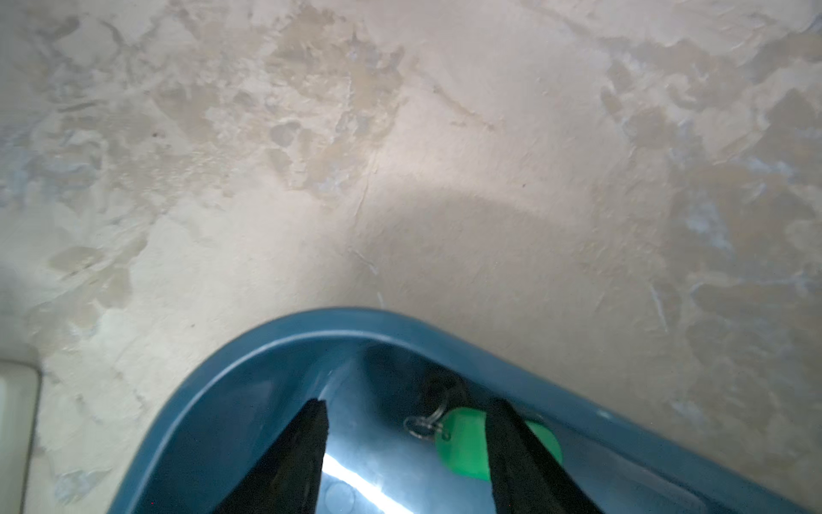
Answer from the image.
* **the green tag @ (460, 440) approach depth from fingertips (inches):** 0.2
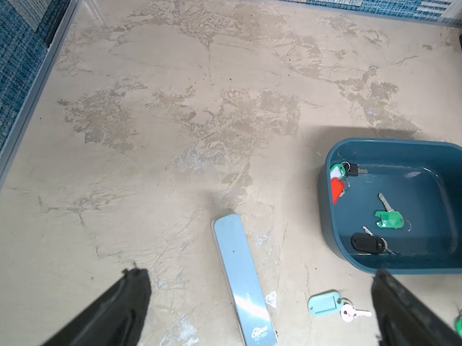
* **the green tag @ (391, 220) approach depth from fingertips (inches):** 8.2
